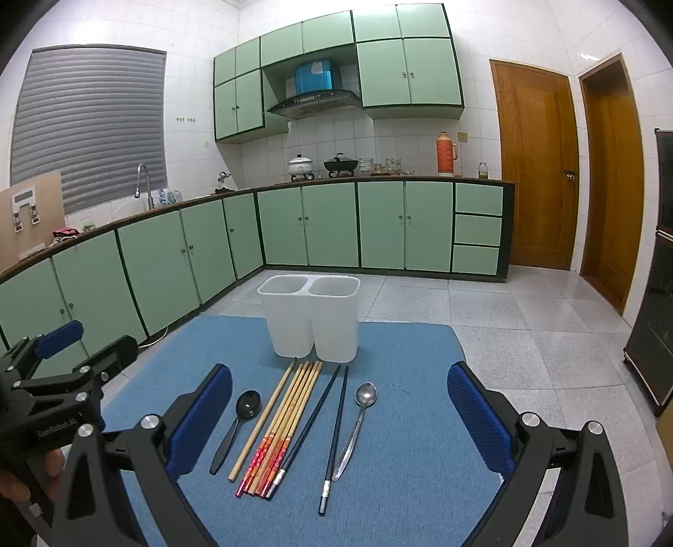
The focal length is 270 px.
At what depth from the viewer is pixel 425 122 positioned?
2080 mm

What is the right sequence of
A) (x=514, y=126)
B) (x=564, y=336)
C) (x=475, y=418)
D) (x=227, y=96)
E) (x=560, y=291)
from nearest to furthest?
(x=475, y=418), (x=564, y=336), (x=560, y=291), (x=514, y=126), (x=227, y=96)

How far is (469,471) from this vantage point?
0.657 ft

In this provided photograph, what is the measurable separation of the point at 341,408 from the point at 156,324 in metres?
1.552

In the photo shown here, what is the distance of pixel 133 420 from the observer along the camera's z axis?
0.276 m

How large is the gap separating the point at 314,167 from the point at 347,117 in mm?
623

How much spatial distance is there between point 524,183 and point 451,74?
47.25 inches

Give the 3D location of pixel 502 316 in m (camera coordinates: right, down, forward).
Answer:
(1.015, 0.249, 1.390)

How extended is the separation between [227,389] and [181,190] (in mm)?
2528

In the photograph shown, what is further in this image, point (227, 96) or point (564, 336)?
point (227, 96)

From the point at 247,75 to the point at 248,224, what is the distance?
152.9cm

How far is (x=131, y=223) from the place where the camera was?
1.177 m

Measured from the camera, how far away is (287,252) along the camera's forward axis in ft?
7.898

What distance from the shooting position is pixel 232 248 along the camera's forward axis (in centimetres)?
206.2

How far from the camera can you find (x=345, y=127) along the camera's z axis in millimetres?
2334

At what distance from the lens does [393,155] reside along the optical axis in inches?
90.15

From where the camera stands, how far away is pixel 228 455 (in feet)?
0.806

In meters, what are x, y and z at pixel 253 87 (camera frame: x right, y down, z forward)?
(-0.789, -1.787, 2.012)

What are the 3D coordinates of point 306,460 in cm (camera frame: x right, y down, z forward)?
(-3.4, 20.8, 24.4)

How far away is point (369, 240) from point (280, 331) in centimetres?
176.7

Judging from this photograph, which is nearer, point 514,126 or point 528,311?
point 528,311

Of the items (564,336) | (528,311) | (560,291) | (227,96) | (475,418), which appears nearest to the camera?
(475,418)

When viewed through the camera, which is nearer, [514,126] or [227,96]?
[514,126]
